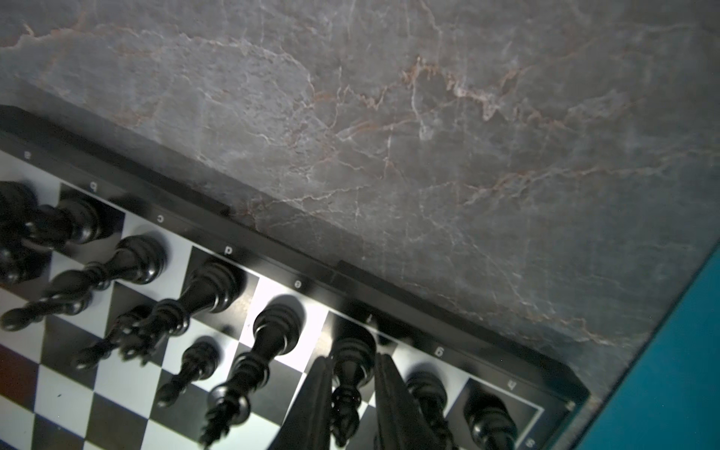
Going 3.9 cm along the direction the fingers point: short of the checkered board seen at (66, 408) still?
No.
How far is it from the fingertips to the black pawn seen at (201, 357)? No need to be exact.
~7 cm.
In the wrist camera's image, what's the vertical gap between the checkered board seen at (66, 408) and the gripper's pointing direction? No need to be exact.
Down by 6 cm.
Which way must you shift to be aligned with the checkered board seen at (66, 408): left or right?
Left.
